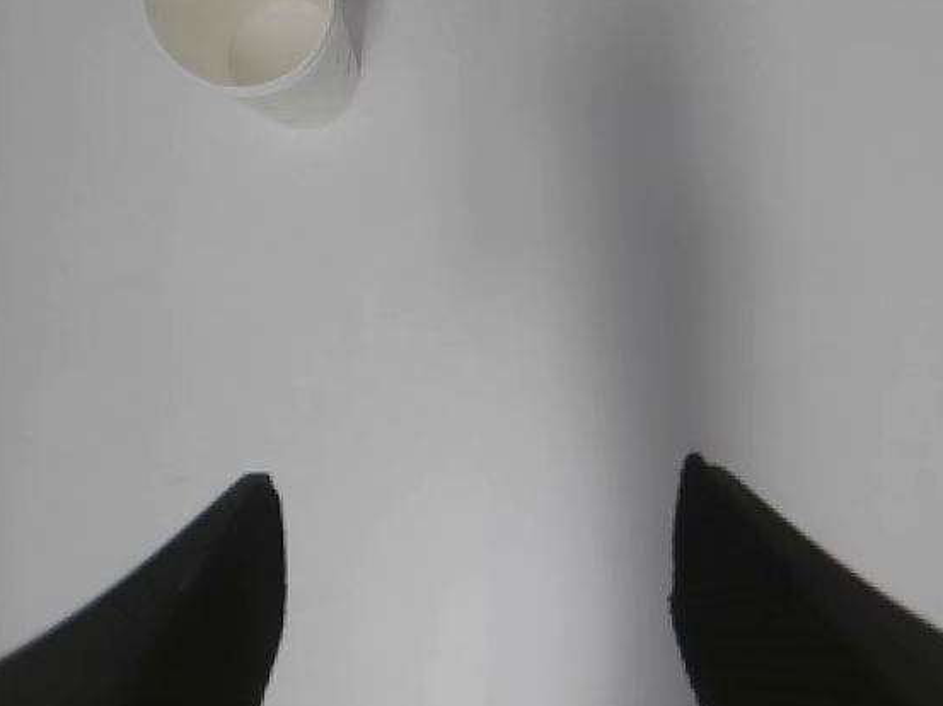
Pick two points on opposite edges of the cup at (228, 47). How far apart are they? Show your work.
Actual size ~ 7.5 cm
Endpoints: (161, 47), (352, 47)
Apparent size = 352 - 161 = 191 px
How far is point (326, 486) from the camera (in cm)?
40.4
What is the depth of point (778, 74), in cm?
39.8
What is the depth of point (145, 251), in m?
0.413
